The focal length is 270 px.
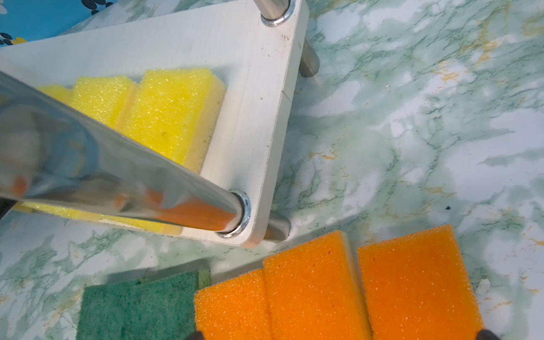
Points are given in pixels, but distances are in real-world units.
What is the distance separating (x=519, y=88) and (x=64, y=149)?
269 mm

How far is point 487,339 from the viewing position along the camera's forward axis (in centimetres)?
6.9

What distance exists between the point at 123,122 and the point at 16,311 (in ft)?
0.96

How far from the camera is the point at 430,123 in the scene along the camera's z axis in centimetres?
20.5

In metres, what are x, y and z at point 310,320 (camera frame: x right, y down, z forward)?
(0.028, 0.099, 0.186)

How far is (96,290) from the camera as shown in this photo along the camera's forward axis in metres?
0.31

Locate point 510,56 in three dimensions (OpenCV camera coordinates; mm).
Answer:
(190, -87, 187)

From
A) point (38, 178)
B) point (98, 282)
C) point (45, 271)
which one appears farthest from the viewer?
point (45, 271)

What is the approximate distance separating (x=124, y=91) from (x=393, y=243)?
0.25m

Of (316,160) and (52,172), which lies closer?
(52,172)

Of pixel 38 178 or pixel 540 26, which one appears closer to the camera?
pixel 38 178

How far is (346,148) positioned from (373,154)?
26 millimetres

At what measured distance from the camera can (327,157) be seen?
0.806 ft

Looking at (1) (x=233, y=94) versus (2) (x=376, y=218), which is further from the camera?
(1) (x=233, y=94)

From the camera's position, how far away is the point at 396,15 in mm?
255

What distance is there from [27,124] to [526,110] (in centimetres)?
27.0

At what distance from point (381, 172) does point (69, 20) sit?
66.7 cm

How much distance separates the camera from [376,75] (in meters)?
0.25

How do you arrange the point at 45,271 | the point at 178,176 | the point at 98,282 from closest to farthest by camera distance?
1. the point at 178,176
2. the point at 98,282
3. the point at 45,271

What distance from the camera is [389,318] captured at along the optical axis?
0.16 meters

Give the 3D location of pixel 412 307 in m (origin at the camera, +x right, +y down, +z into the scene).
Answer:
(0.089, 0.083, 0.154)

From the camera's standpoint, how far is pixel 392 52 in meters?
0.24

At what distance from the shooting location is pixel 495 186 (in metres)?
0.17
